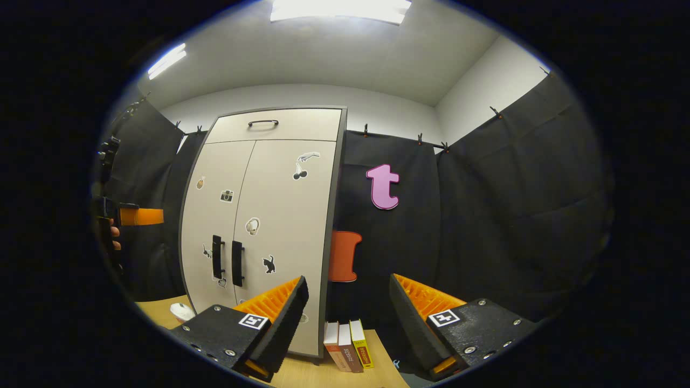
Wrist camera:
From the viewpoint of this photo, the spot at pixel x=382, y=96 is 195 cm away.
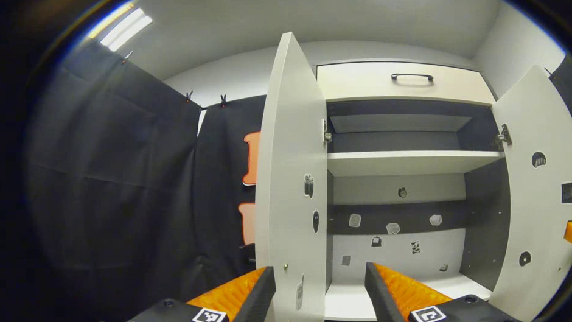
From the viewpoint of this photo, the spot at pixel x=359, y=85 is 24 cm away.
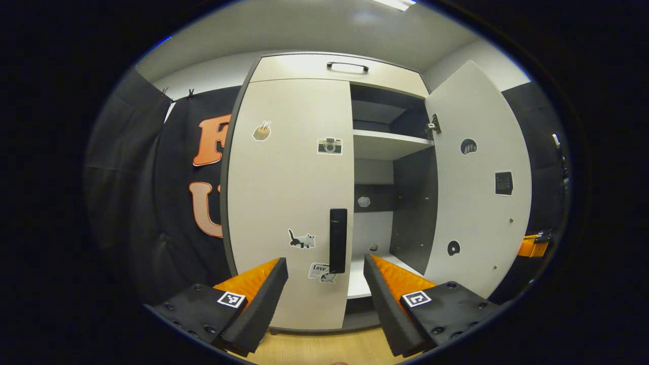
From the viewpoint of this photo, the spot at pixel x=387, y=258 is 54 cm away.
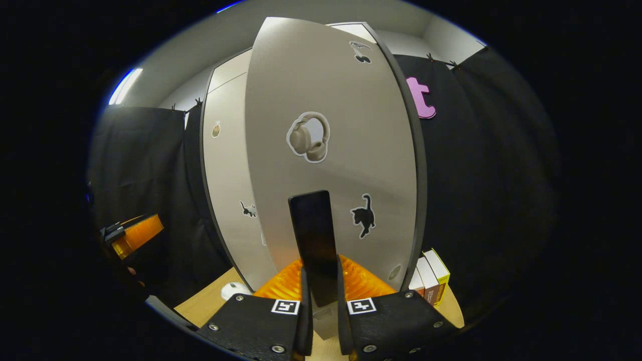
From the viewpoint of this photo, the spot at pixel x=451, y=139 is 31 cm away.
